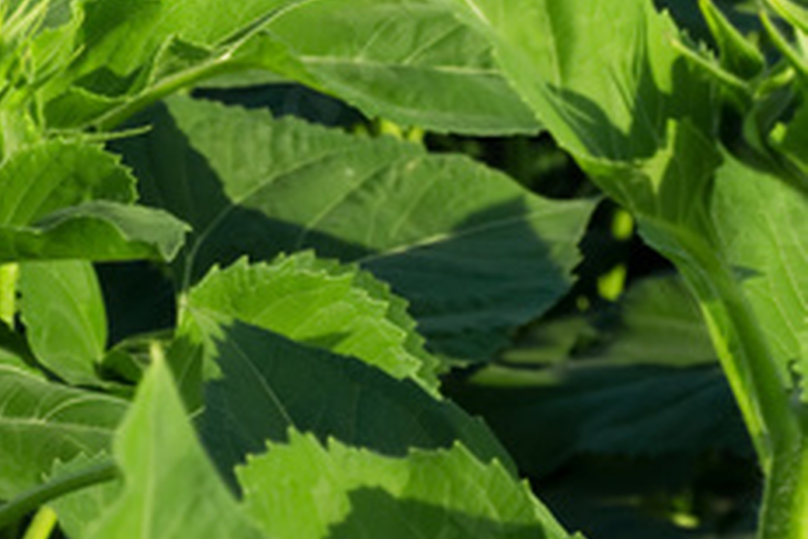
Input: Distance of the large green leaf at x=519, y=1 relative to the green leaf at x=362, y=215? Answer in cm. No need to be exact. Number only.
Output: 33
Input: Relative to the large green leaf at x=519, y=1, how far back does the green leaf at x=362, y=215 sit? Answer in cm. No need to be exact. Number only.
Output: 32
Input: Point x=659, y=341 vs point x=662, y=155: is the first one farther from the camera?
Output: Yes.
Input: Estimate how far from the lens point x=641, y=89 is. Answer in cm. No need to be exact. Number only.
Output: 83
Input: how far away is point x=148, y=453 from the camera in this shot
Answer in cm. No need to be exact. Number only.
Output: 65
